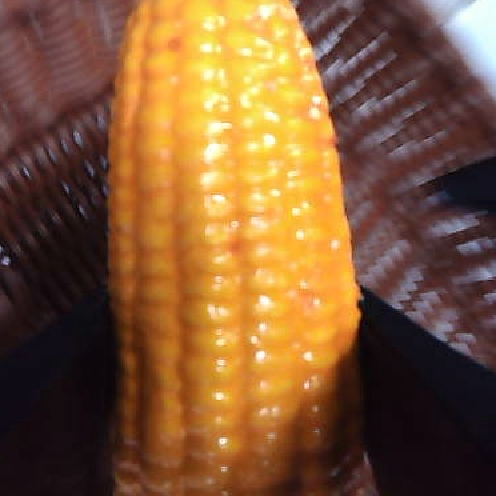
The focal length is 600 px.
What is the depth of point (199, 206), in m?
0.084
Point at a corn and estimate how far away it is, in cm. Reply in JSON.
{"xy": [235, 290], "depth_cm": 8.1}
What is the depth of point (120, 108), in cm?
9.5
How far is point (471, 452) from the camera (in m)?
0.054
